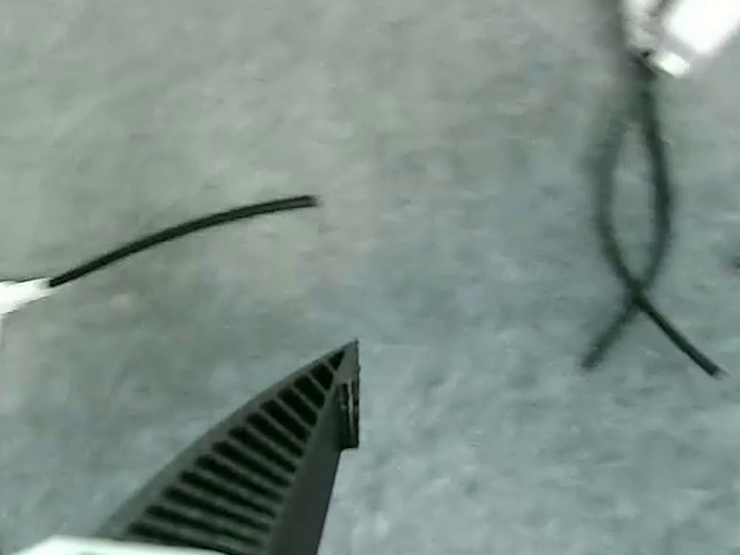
The spot at 74,65 is further than the spot at 356,112 by how much? [cm] Just the number.
5.8
what depth is the spot at 544,322 at
[cm] Just the number.
23.6
How far back from the lens is the spot at 0,37? [cm] Just the number.
36.3
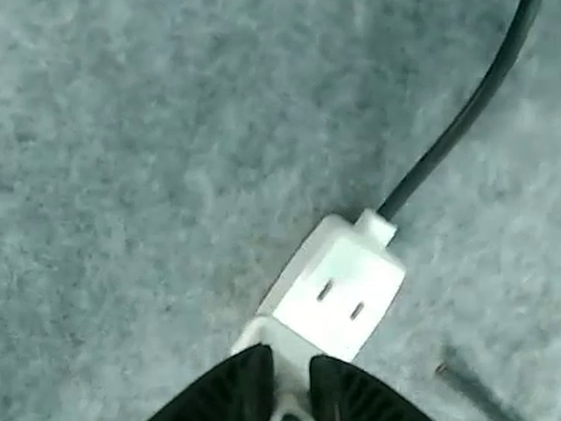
The spot at 431,349 is further than the spot at 354,286 by how much? [cm] Just the number.
2.9
what depth is the white socket at 341,286 at
[cm] Just the number.
16.9
How far back from the lens is the spot at 140,361? [cm] Just the number.
18.7
